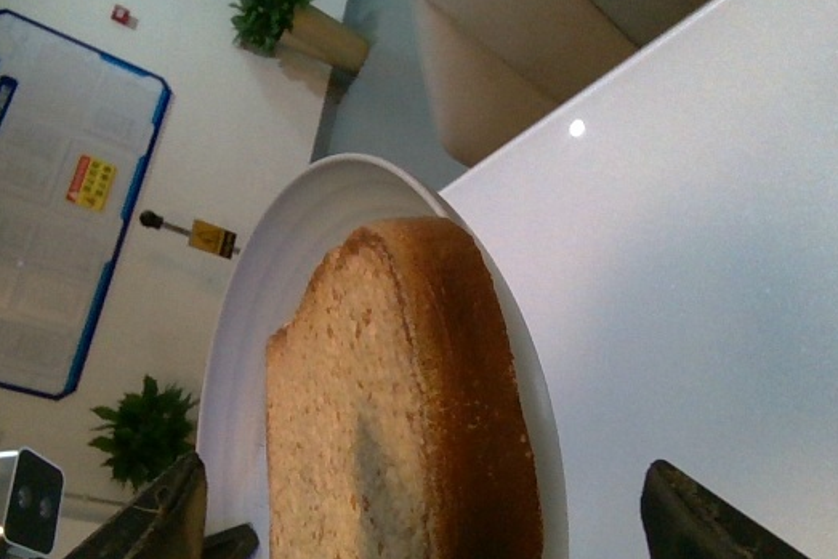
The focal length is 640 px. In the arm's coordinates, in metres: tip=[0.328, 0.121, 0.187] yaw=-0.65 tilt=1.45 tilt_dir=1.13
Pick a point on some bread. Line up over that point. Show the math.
Bread: at (406, 535)
Where the gripper would land: (435, 483)
Error right in the image ~ -0.014 m
Error up in the image ~ -0.002 m
Image right, in the arm's axes = (cos(yaw), sin(yaw)) = (cos(-0.65), sin(-0.65)) = (0.796, -0.605)
Image up, in the arm's axes = (-sin(yaw), cos(yaw)) = (0.605, 0.796)
Move = error right * image right + error up * image up = -0.014 * (0.796, -0.605) + (-0.002) * (0.605, 0.796) = (-0.012, 0.007) m
Goal = tip + move = (0.328, 0.121) + (-0.012, 0.007) = (0.316, 0.128) m
Length of the move = sqrt((-0.012)**2 + 0.007**2) = 0.014 m
Lined up already (within 0.02 m)? 0.014 < 0.02, so yes
